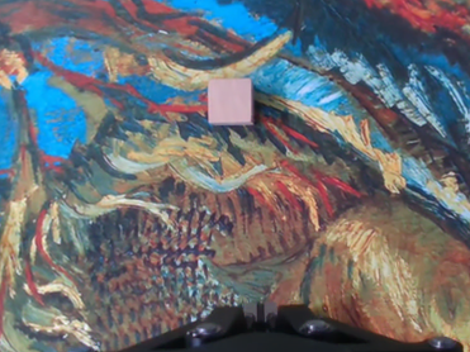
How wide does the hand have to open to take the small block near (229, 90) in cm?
about 3.0 cm
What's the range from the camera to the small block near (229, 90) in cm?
about 38.3 cm
